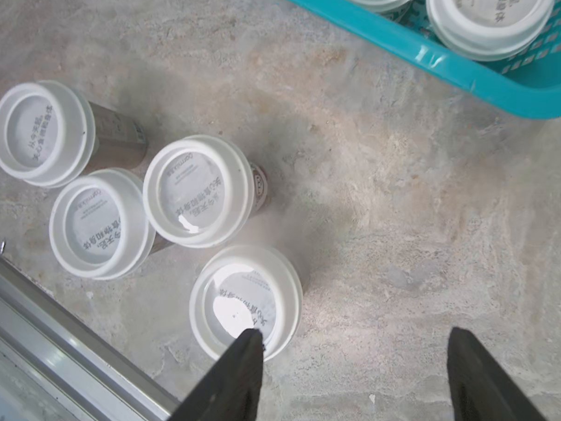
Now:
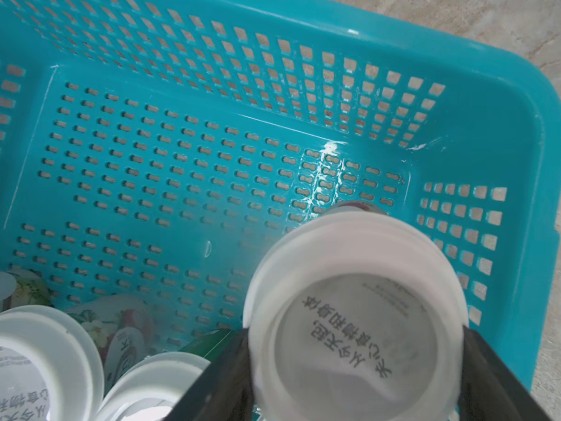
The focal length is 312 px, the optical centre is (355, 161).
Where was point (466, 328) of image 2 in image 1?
moved
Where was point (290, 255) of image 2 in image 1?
moved
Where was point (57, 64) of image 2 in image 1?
out of view
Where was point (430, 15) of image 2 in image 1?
out of view
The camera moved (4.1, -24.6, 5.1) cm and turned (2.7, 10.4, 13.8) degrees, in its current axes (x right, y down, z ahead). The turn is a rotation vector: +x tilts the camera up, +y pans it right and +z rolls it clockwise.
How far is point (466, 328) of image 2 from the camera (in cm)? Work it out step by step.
Same point in image 1: it moved, so can't triangulate
Depth by eye ≈ 9.0 cm
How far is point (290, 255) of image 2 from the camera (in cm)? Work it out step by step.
Same point in image 1: it moved, so can't triangulate
Depth by eye ≈ 8.7 cm
